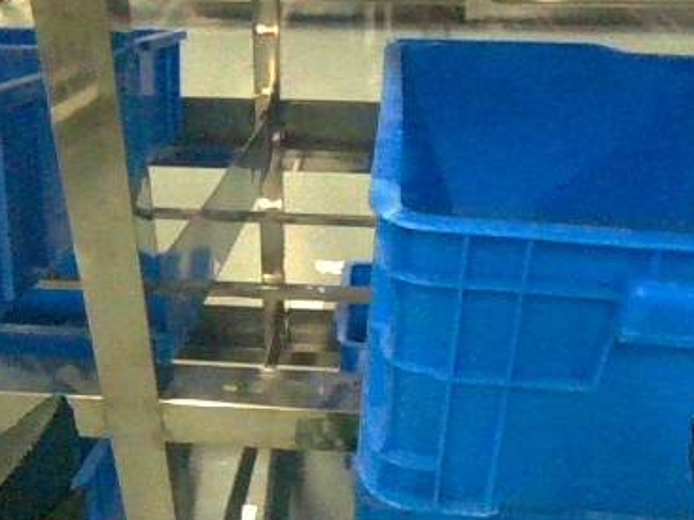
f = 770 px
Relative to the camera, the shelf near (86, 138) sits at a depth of 40 centimetres.
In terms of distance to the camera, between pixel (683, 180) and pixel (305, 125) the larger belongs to pixel (305, 125).
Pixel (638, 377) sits 35 centimetres from the camera.
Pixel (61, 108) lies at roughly 39 centimetres from the camera.
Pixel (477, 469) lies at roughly 38 centimetres from the camera.
